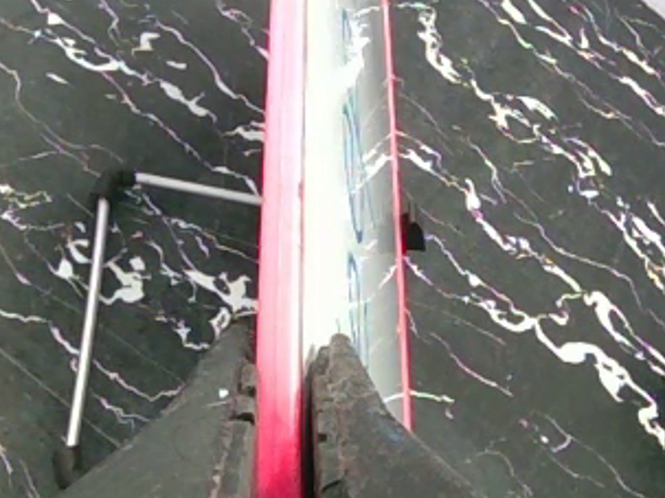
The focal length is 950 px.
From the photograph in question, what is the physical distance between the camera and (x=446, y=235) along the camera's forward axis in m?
0.534

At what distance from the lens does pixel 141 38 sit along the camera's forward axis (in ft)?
1.647

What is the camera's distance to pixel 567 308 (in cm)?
55.1

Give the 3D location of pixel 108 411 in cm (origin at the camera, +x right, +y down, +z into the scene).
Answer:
(-9.2, 6.7, 38.8)

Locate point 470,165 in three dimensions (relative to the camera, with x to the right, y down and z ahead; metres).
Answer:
(0.083, -0.050, 0.575)

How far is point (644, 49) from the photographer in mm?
745

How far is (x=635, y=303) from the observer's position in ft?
1.907

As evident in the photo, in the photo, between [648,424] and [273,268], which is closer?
[273,268]

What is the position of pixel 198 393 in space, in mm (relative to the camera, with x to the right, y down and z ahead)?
(-15, 17, 109)

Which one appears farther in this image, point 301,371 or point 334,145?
point 334,145

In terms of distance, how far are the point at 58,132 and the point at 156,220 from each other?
63 mm

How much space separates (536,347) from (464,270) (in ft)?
0.188

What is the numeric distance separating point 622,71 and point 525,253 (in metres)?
0.230

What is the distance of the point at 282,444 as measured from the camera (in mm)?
114

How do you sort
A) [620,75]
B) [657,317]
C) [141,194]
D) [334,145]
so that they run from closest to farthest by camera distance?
[334,145] < [141,194] < [657,317] < [620,75]

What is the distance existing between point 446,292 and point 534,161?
140 mm

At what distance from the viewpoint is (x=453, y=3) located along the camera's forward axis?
0.653 metres

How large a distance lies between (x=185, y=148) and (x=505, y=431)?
21.6cm

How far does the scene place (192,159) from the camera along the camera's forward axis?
0.477 m

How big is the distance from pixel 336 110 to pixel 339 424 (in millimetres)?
70

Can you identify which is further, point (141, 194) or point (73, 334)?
point (141, 194)

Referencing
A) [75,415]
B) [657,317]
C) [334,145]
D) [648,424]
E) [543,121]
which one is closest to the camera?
[334,145]

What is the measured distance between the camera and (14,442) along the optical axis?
1.194ft
